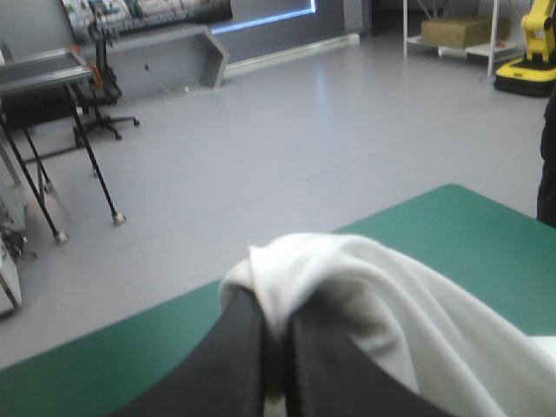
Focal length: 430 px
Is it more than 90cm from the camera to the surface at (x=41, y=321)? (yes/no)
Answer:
Yes
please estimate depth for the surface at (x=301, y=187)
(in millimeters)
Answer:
2893
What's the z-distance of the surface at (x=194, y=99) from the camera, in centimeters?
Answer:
520.6
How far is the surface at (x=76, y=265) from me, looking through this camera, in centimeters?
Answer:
246.8
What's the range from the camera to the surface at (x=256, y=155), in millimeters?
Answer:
3483
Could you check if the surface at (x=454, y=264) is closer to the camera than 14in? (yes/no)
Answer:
No
